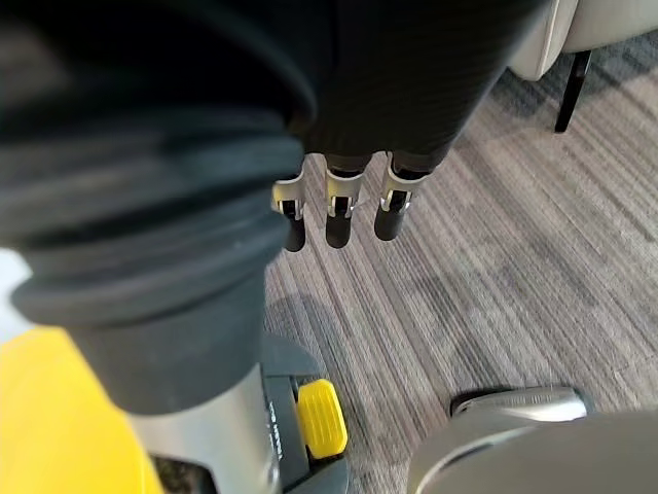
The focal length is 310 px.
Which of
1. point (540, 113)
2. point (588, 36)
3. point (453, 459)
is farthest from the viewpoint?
point (540, 113)

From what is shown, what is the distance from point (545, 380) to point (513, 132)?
45.8 centimetres

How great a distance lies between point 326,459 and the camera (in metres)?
0.54

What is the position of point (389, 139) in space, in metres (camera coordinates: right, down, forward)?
(0.018, -0.031, 0.080)

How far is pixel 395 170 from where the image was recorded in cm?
13.1

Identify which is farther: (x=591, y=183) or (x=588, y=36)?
(x=591, y=183)

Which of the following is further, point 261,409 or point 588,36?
point 588,36

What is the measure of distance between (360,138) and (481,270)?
568 millimetres

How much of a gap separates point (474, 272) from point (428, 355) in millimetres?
175

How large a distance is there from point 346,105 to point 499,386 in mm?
581

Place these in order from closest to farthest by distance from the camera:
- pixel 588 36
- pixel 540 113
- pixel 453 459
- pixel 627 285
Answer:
pixel 453 459
pixel 588 36
pixel 627 285
pixel 540 113

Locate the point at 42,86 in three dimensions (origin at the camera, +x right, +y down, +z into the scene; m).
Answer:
(-0.032, -0.020, 0.036)

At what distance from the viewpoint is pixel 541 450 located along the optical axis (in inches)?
4.07

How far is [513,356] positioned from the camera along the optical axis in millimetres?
513

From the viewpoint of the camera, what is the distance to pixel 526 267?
539 millimetres

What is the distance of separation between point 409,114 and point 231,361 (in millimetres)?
68

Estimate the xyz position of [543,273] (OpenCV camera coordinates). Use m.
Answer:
(0.382, 0.021, 0.526)

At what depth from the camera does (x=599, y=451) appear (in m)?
0.09

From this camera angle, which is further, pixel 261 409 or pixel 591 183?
pixel 591 183

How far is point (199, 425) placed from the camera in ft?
0.21

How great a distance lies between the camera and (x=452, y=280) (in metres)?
0.58

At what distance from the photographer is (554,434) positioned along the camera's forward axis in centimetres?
10.7

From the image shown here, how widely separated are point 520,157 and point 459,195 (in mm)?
127
